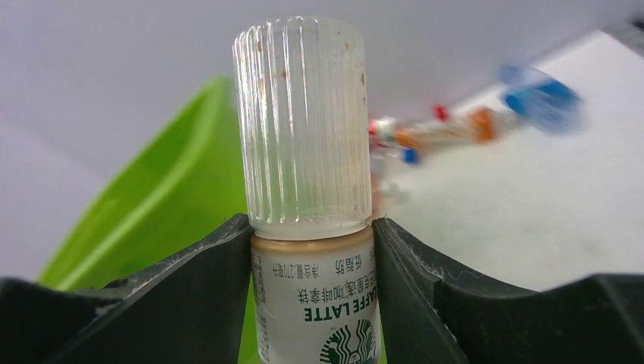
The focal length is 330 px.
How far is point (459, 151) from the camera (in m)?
0.597
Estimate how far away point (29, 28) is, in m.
0.654
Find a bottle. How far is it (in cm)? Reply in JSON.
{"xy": [298, 53], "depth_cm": 10.4}
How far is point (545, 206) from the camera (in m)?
0.434
